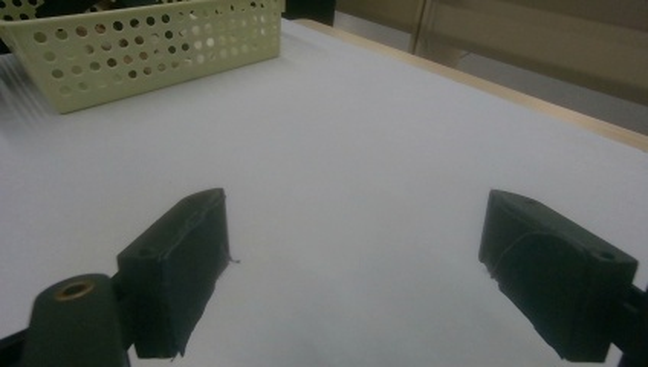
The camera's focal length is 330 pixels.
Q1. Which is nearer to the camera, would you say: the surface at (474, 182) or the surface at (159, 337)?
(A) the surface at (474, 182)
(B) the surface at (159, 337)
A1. B

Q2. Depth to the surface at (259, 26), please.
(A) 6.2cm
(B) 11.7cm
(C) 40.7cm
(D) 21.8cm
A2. C

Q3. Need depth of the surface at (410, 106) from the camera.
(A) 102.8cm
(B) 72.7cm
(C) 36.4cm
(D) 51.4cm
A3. C

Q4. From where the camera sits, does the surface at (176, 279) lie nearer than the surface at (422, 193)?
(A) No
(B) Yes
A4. B

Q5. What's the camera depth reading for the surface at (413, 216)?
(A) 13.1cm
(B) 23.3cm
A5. B

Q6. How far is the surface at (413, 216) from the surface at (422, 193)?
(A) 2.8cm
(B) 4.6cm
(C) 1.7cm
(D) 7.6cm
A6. A

